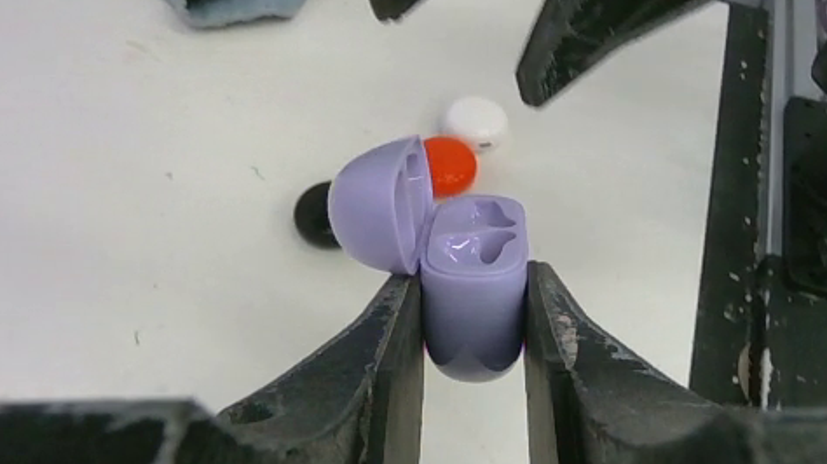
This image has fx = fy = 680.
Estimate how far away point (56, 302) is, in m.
0.39
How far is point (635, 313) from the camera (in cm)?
42.1
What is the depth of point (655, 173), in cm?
50.3
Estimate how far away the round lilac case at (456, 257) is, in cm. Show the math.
Real size ≈ 4.6 cm
Edges: (371, 150), (521, 339)
Size in the image = √((521 − 371)² + (339 − 150)²) = 241 px
Depth = focal length × real size ÷ size in the image = 680 × 4.6 ÷ 241 = 13.0 cm
